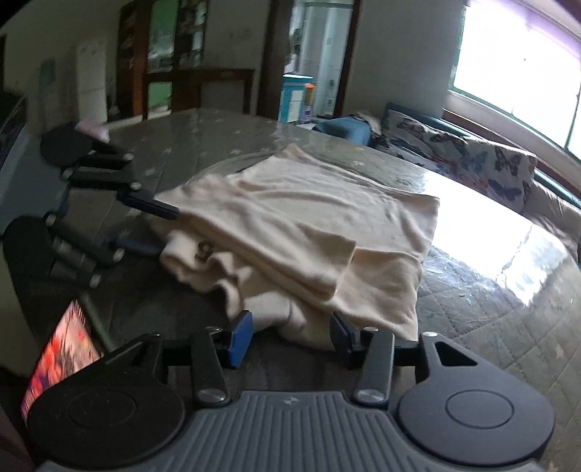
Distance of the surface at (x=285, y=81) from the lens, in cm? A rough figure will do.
roughly 271 cm
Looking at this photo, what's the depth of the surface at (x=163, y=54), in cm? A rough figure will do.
roughly 370 cm
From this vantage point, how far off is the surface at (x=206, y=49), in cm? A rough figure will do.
roughly 227 cm
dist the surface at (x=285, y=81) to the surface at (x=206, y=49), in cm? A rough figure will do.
roughly 102 cm
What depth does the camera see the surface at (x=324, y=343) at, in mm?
roughly 175 mm
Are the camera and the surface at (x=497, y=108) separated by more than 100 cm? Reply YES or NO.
YES
